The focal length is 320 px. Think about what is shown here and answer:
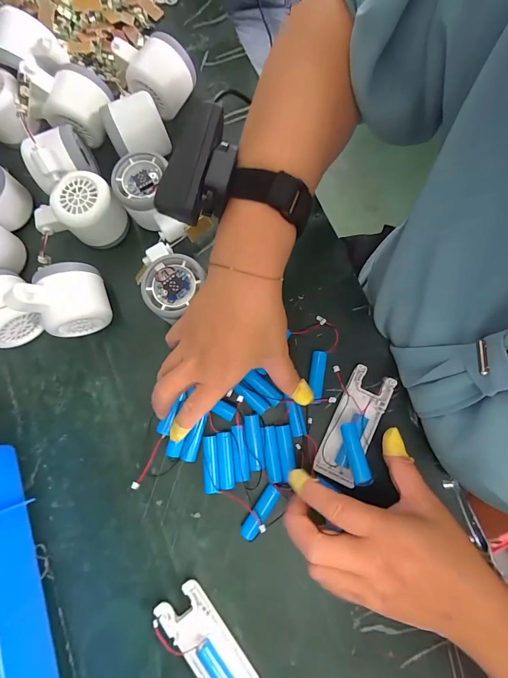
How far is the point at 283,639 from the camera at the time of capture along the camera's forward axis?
0.276 m

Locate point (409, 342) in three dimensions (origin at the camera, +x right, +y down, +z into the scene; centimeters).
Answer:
(13.2, 0.2, 27.3)

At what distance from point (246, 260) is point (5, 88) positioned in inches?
13.69

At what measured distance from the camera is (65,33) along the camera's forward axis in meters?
0.378

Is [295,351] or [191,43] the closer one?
[295,351]

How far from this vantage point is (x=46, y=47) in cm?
32.0

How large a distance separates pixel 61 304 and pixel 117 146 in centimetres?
17.1

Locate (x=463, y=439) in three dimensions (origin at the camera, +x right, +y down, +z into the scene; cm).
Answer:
(15.9, 7.6, 24.3)

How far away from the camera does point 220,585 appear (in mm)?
284

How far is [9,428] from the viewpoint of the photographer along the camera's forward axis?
0.319m

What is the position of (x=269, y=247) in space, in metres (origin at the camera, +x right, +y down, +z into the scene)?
(0.011, -0.060, 0.213)

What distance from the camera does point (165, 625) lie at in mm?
272

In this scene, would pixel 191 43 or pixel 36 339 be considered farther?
pixel 191 43

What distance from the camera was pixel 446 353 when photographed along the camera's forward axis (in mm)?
245

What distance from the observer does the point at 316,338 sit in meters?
0.324

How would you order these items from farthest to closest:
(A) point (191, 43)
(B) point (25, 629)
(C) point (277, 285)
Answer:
(A) point (191, 43)
(B) point (25, 629)
(C) point (277, 285)

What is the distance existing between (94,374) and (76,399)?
0.099 feet

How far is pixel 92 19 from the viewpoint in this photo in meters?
0.377

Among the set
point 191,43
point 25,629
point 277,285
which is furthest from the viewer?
point 191,43

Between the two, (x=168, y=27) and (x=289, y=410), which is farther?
(x=168, y=27)

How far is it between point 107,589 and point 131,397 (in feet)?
0.561

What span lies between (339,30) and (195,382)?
25.5 centimetres

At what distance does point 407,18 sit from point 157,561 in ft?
1.413
